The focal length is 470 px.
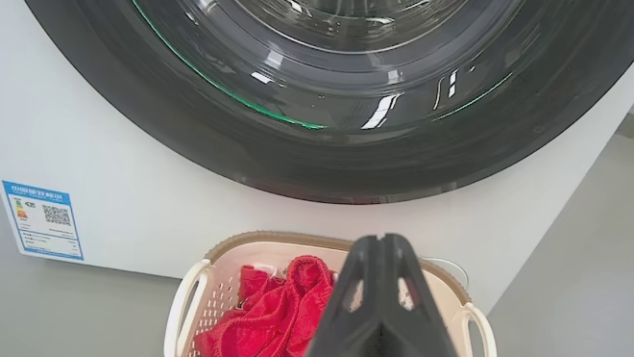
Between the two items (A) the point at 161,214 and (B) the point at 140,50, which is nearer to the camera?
(B) the point at 140,50

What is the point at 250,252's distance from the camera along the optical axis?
51.1cm

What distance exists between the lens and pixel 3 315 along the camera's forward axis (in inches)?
21.37

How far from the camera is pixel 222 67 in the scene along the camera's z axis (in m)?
0.395

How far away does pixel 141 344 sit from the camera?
53.9 cm

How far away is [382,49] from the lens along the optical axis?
40.8 centimetres

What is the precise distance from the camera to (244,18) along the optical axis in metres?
0.408

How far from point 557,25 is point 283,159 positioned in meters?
0.246

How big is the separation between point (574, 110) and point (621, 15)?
78 mm

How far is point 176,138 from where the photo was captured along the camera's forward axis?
0.416 meters

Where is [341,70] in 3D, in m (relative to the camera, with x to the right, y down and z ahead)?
(0.024, -0.097, 0.419)

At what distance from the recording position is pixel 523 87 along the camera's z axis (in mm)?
352

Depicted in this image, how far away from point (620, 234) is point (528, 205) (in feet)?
1.756

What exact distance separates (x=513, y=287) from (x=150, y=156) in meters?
0.551

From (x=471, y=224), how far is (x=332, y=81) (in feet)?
0.722

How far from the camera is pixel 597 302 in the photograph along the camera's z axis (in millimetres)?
699

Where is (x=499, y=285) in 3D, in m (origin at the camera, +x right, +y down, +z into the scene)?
(0.226, 0.133, 0.551)

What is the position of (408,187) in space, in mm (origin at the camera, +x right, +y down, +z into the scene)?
(85, 9, 417)

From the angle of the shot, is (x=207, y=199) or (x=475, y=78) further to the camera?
(x=207, y=199)

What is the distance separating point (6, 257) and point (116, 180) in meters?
0.220
